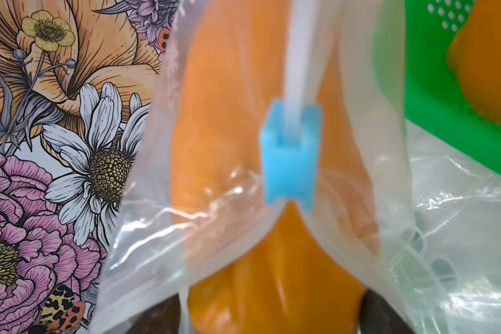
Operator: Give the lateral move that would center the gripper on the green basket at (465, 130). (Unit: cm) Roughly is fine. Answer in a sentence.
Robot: Compared with the fingertips, the green basket at (465, 130) sits off to the side by 11 centimetres right.
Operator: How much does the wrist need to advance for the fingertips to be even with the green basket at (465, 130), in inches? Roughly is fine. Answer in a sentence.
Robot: Counting only the direction the gripper points, the green basket at (465, 130) is ahead of the jaw tips by 3 inches.
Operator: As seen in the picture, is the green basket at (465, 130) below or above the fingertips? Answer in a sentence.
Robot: The green basket at (465, 130) appears above the fingertips in the picture.
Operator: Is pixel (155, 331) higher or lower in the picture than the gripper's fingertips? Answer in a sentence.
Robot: Pixel (155, 331) is lower in the picture.
